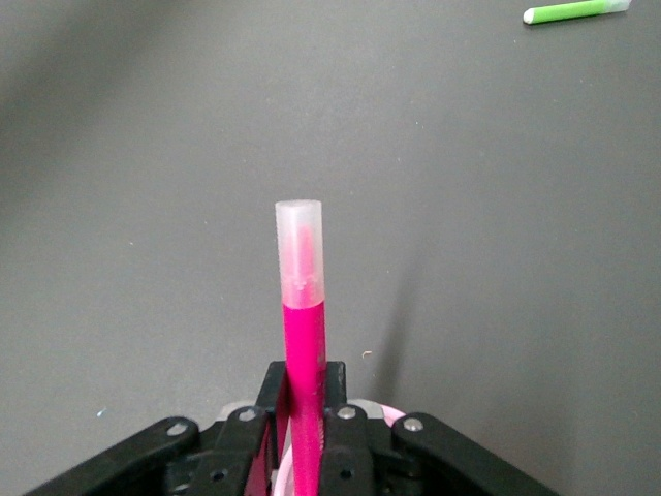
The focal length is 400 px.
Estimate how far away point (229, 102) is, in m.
0.416
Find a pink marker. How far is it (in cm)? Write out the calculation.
Position in the image: (304, 341)
Edge pixels: (285, 348), (325, 347)
Span in the image = √((325 − 285)² + (348 − 347)²) = 40 px
True span ≈ 1.4 cm
Distance = focal length × true span ÷ span in the image = 400 × 1.4 ÷ 40 = 14.0 cm
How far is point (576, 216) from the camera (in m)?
0.367
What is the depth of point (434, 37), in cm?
46.2
